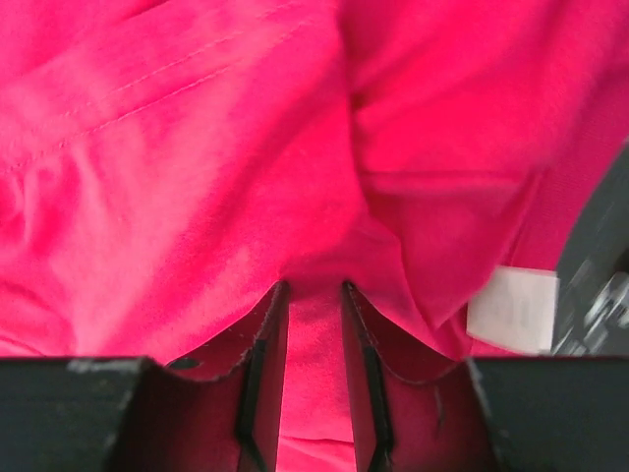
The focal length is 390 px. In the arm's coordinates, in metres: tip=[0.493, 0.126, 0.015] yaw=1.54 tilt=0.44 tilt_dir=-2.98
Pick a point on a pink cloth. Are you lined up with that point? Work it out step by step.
Pink cloth: at (201, 151)
Where the gripper would land: (313, 290)
Error right in the picture ≈ -0.037 m
Error up in the picture ≈ 0.054 m
Picture right, in the arm's axes = (cos(yaw), sin(yaw)) = (cos(1.54), sin(1.54)) = (0.031, 1.000)
Picture up, in the arm's axes = (-sin(yaw), cos(yaw)) = (-1.000, 0.031)
Move = error right × picture right + error up × picture up = -0.037 × (0.031, 1.000) + 0.054 × (-1.000, 0.031) = (-0.055, -0.035) m
Target = tip + move = (0.493, 0.126) + (-0.055, -0.035) = (0.438, 0.091) m
Length of the move = √((-0.055)² + (-0.035)²) = 0.065 m
Lined up (within 0.02 m)? 0.065 ≥ 0.02, so no
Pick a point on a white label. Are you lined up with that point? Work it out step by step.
White label: at (512, 312)
Where the gripper would land: (313, 290)
Error right in the picture ≈ 0.073 m
Error up in the picture ≈ -0.002 m
Picture right, in the arm's axes = (cos(yaw), sin(yaw)) = (cos(1.54), sin(1.54)) = (0.031, 1.000)
Picture up, in the arm's axes = (-sin(yaw), cos(yaw)) = (-1.000, 0.031)
Move = error right × picture right + error up × picture up = 0.073 × (0.031, 1.000) + (-0.002) × (-1.000, 0.031) = (0.004, 0.073) m
Target = tip + move = (0.493, 0.126) + (0.004, 0.073) = (0.497, 0.199) m
Length of the move = √(0.004² + 0.073²) = 0.073 m
Lined up (within 0.02 m)? 0.073 ≥ 0.02, so no
